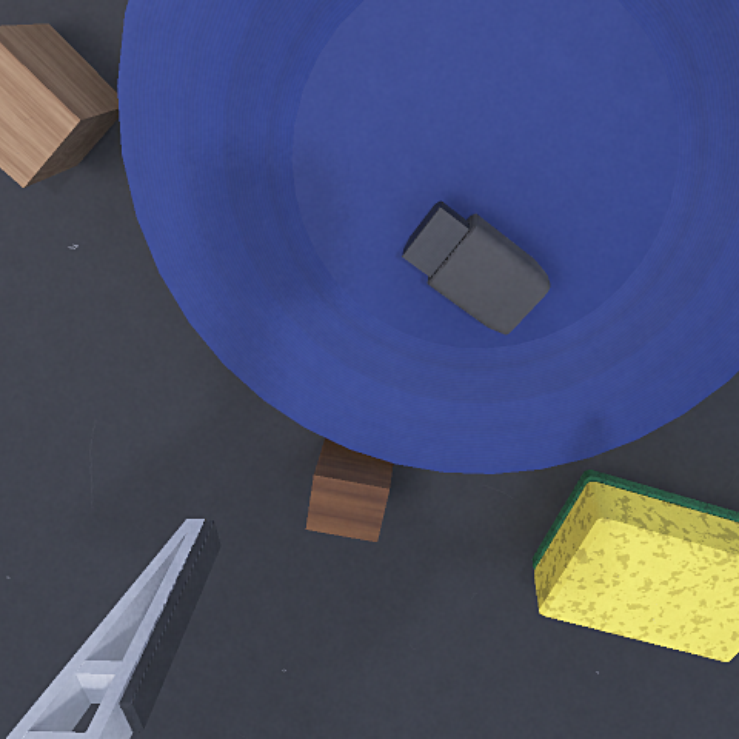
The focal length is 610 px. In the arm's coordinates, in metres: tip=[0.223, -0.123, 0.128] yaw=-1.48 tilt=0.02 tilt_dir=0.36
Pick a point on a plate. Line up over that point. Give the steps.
Plate: at (522, 130)
Going straight down, the gripper lands at: (483, 324)
Offset right in the picture ~ 0.009 m
Offset up in the picture ~ 0.055 m
Picture right, in the arm's axes = (cos(yaw), sin(yaw)) = (cos(-1.48), sin(-1.48)) = (0.091, -0.996)
Picture up, in the arm's axes = (-sin(yaw), cos(yaw)) = (0.996, 0.091)
Move = offset right * picture right + offset up * picture up = 0.009 * (0.091, -0.996) + 0.055 * (0.996, 0.091) = (0.056, -0.004) m
Target = tip + move = (0.223, -0.123) + (0.056, -0.004) = (0.279, -0.127) m
Distance to move = sqrt(0.056**2 + (-0.004)**2) = 0.056 m
Lined up to begin with (within 0.02 m)? 0.056 >= 0.02, so no
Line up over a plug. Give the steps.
Plug: at (476, 268)
Going straight down, the gripper lands at: (483, 324)
Offset right in the picture ~ -0.003 m
Offset up in the picture ~ 0.019 m
Picture right, in the arm's axes = (cos(yaw), sin(yaw)) = (cos(-1.48), sin(-1.48)) = (0.091, -0.996)
Picture up, in the arm's axes = (-sin(yaw), cos(yaw)) = (0.996, 0.091)
Move = offset right * picture right + offset up * picture up = -0.003 * (0.091, -0.996) + 0.019 * (0.996, 0.091) = (0.019, 0.005) m
Target = tip + move = (0.223, -0.123) + (0.019, 0.005) = (0.242, -0.118) m
Distance to move = sqrt(0.019**2 + 0.005**2) = 0.01965 m
Lined up to begin with (within 0.02 m)? 0.01965 < 0.02, so yes
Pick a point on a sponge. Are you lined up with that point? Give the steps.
Sponge: at (661, 567)
Going straight down, the gripper lands at: (483, 324)
Offset right in the picture ~ 0.069 m
Offset up in the picture ~ -0.093 m
Picture right, in the arm's axes = (cos(yaw), sin(yaw)) = (cos(-1.48), sin(-1.48)) = (0.091, -0.996)
Picture up, in the arm's axes = (-sin(yaw), cos(yaw)) = (0.996, 0.091)
Move = offset right * picture right + offset up * picture up = 0.069 * (0.091, -0.996) + (-0.093) * (0.996, 0.091) = (-0.086, -0.077) m
Target = tip + move = (0.223, -0.123) + (-0.086, -0.077) = (0.137, -0.200) m
Distance to move = sqrt((-0.086)**2 + (-0.077)**2) = 0.115 m
Lined up (within 0.02 m)? 0.115 >= 0.02, so no
